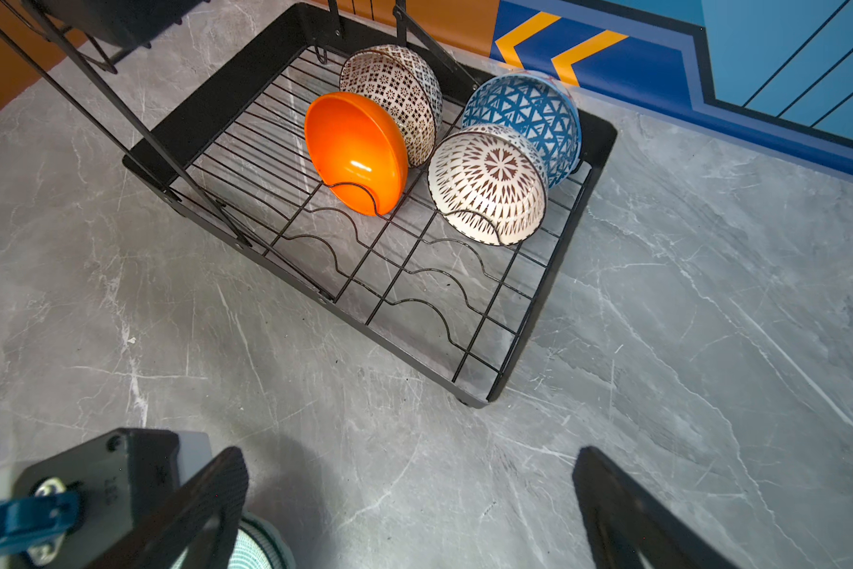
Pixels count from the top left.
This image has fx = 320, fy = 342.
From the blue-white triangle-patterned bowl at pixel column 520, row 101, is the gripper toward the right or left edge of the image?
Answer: left
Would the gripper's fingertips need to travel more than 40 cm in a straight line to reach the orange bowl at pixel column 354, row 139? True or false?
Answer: false
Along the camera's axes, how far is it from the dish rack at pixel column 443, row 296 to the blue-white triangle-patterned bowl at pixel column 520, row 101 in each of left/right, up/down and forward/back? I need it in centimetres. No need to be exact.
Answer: right: 8 cm, up: 19 cm, forward: 1 cm
